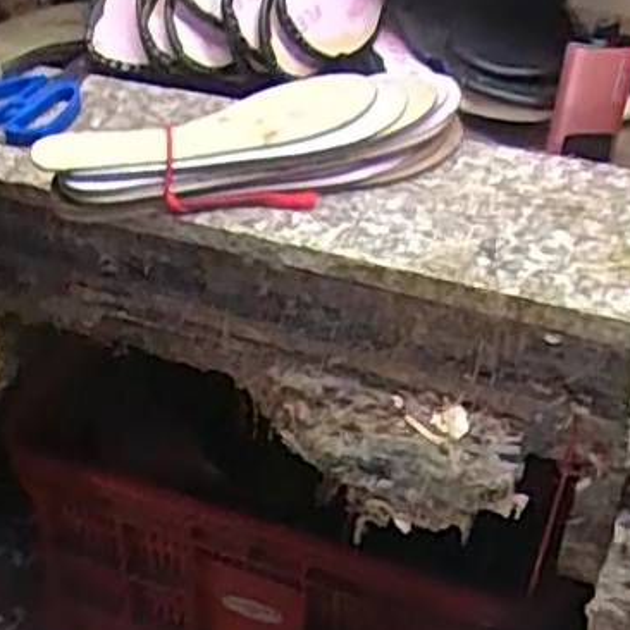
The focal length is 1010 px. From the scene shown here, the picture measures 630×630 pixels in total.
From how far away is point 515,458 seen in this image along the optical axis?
22.68 inches

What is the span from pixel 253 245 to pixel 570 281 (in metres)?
0.183

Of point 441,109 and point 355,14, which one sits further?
point 355,14

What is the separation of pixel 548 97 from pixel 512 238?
16.9cm

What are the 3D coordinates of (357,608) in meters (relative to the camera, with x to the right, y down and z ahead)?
(0.035, 0.249, 0.870)

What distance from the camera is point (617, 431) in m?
0.566

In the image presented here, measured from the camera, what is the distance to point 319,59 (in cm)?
72.6

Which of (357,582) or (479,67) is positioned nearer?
(479,67)

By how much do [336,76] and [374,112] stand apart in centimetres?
5.0

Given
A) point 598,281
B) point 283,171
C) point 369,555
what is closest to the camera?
point 598,281

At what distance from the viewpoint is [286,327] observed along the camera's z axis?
2.080ft

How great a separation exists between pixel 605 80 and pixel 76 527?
24.12 inches

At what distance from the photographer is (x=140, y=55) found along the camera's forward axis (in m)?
0.759

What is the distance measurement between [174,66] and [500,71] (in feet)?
0.777

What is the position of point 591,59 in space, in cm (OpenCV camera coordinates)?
(17.7, -16.5, 66.1)

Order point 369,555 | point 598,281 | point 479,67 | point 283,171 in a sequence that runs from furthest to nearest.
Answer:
point 369,555, point 479,67, point 283,171, point 598,281

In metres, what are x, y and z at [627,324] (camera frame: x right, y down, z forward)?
(0.162, 0.005, 0.539)

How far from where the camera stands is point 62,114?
72.9cm

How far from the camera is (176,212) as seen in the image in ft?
2.018

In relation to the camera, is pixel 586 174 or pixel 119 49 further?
pixel 119 49

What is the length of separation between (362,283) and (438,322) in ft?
0.161

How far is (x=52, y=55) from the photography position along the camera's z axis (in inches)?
31.35

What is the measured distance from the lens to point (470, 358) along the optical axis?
0.600 meters
